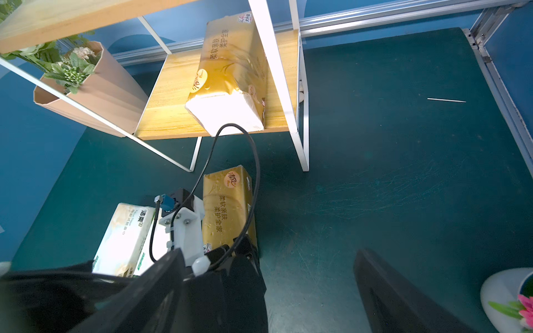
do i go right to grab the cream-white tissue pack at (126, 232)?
No.
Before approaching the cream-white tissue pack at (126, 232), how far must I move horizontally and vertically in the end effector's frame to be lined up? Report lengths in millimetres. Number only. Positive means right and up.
-294, -215
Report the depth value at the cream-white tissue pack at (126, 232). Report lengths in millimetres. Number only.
389
